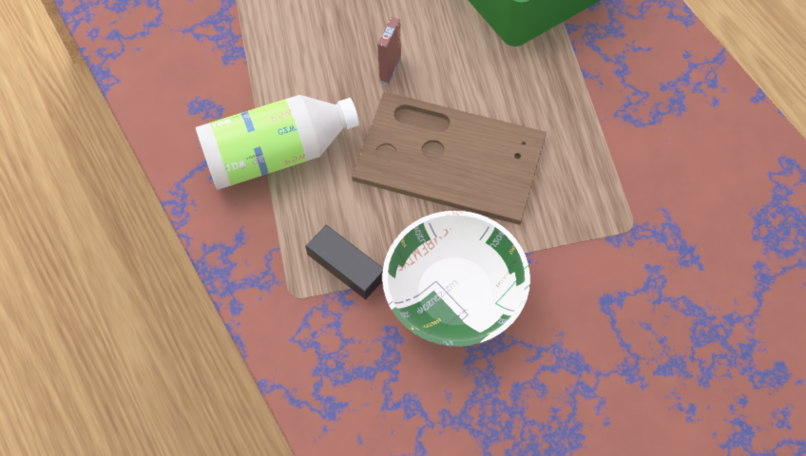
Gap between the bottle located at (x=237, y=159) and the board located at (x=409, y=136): 1.6cm
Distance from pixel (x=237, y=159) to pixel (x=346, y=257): 14.7cm
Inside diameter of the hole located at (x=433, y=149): 2.4cm
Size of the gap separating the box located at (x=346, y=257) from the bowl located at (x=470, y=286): 0.9cm
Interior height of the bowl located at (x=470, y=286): 3.6cm
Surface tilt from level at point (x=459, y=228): 53°
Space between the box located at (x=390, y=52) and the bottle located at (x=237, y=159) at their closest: 5.4cm
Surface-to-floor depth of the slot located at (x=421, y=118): 0.8cm
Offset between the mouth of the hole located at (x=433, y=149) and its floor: 0.5cm
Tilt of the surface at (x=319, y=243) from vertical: 90°
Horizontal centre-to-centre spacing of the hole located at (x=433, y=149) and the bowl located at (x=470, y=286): 16.0cm
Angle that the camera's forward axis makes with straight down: 26°
